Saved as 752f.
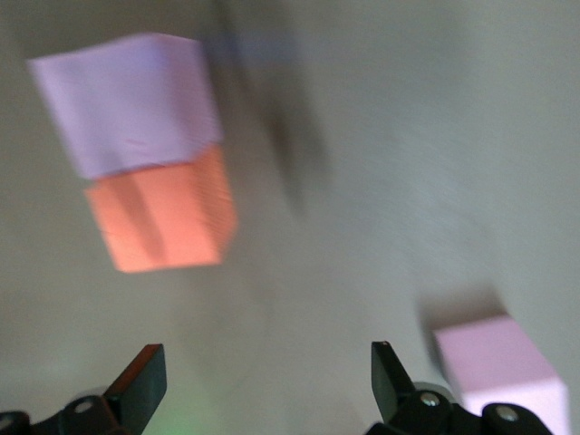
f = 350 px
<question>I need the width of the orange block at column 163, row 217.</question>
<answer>58 mm.</answer>
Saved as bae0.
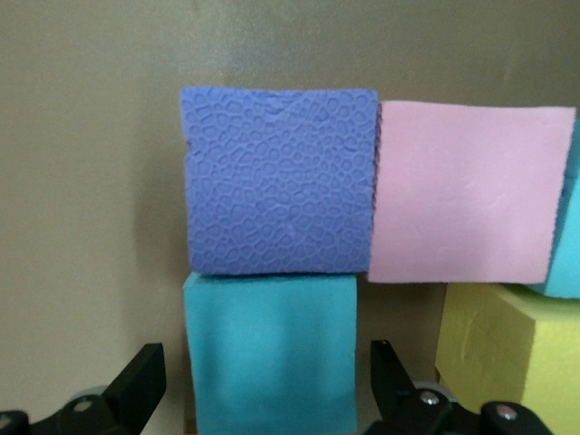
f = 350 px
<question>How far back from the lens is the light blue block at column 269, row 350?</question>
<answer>124 mm.</answer>
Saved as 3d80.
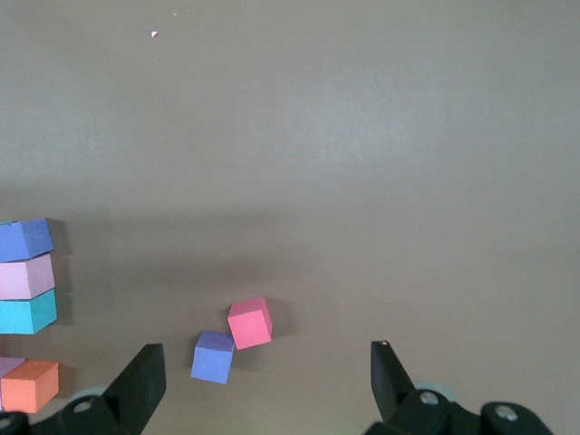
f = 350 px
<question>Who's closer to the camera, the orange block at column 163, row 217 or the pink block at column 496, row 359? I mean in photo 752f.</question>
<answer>The orange block.</answer>
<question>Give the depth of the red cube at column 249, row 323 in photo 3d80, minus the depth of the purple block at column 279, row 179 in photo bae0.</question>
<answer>470 mm.</answer>
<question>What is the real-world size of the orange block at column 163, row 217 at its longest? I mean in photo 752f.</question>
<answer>85 mm.</answer>
